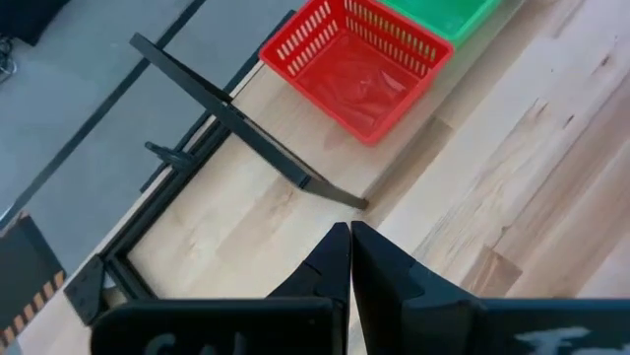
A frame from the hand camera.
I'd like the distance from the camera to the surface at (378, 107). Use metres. Approximately 0.345 m
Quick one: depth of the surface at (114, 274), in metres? Approximately 0.388 m
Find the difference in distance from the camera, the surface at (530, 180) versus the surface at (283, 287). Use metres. Approximately 0.258 m
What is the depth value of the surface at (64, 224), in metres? Approximately 1.578 m
